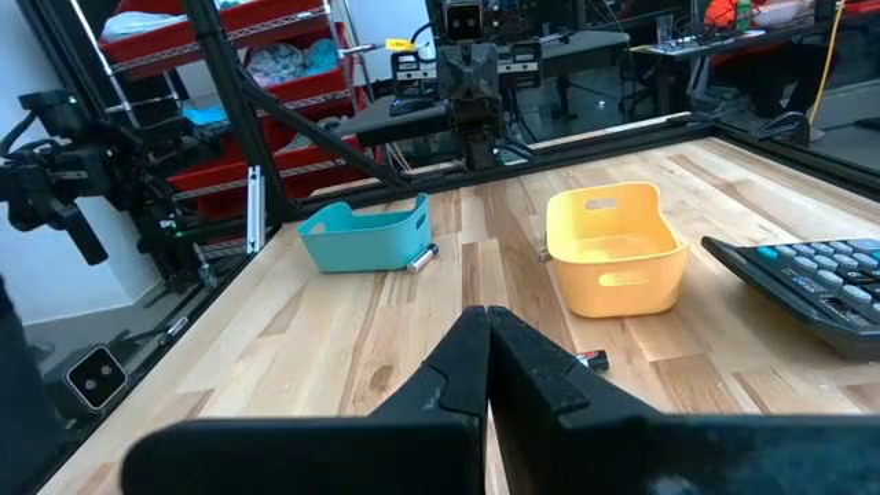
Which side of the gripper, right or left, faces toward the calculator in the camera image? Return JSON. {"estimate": "right"}
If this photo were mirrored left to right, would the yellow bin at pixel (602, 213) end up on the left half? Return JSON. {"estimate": "yes"}
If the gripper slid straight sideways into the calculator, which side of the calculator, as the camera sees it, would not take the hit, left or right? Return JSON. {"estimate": "right"}
